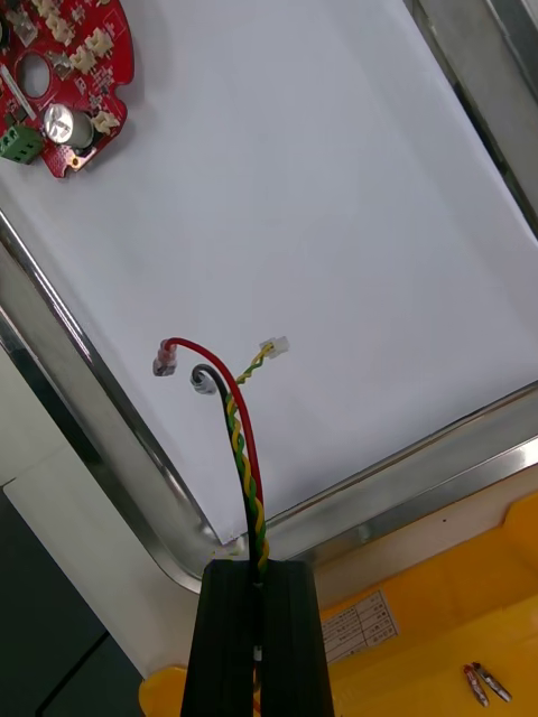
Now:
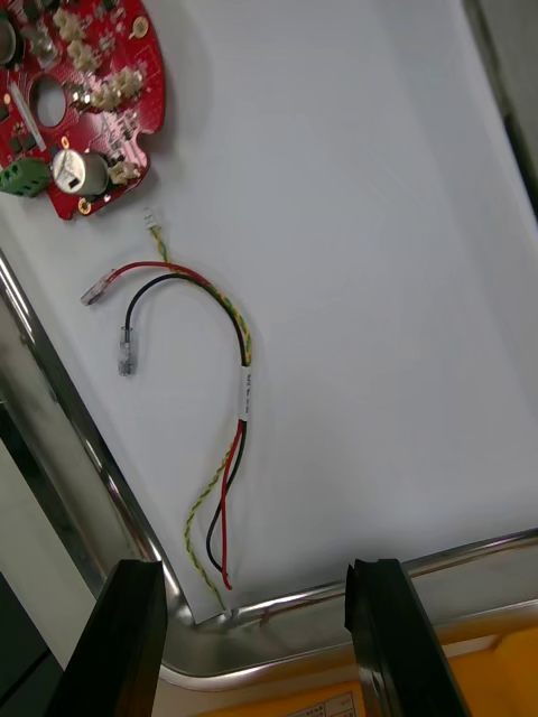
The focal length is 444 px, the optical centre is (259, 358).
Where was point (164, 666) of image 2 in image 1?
[196, 580]
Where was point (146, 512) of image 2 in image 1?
[162, 444]
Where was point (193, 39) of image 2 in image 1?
[150, 4]
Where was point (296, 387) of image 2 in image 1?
[281, 295]
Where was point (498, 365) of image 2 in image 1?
[455, 243]
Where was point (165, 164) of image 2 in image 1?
[139, 113]
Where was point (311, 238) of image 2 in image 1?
[273, 157]
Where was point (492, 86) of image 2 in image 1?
[405, 1]
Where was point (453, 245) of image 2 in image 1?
[396, 143]
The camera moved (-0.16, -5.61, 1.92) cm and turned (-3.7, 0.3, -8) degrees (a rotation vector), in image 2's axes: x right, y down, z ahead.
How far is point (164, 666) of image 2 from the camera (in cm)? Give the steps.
Same point in image 1: (196, 580)
Lens distortion: small
With the camera's turn undone = (196, 580) rotated by (3.7, -0.3, 8) degrees = (168, 535)
Disparity in y = 535 - 666 = -131 px
Pixels from centre = 535 - 358 = 177 px
Depth = (focal length * move down - pixels from centre * move ahead) / disparity = (444 * (-5.61) - 177 * 1.92) / (-131) = (-2490.84 - 339.84) / (-131) = -2830.68 / (-131) = 21.6 cm
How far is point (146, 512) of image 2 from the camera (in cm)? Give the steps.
Same point in image 1: (162, 444)
Lens distortion: small
With the camera's turn undone = (162, 444) rotated by (3.7, -0.3, 8) degrees = (152, 400)
Disparity in y = 400 - 512 = -112 px
Pixels from centre = 400 - 358 = 42 px
Depth = (focal length * move down - pixels from centre * move ahead) / disparity = (444 * (-5.61) - 42 * 1.92) / (-112) = (-2490.84 - 80.64) / (-112) = -2571.48 / (-112) = 23.0 cm
